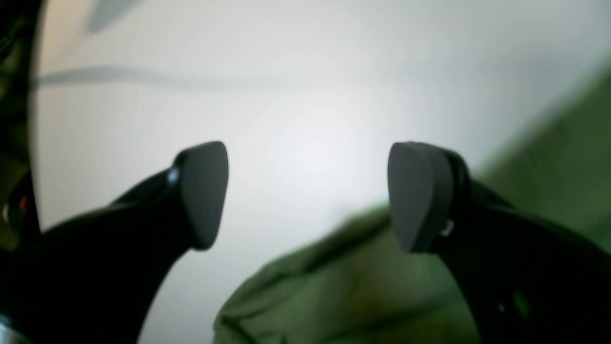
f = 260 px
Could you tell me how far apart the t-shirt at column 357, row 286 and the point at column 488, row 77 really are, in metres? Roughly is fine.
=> 0.17 m
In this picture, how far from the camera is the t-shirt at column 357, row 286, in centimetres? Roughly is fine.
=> 19 cm
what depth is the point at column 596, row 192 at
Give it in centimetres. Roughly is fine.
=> 15 cm
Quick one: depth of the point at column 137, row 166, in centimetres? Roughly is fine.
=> 30 cm
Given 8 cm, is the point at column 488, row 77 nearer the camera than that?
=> no
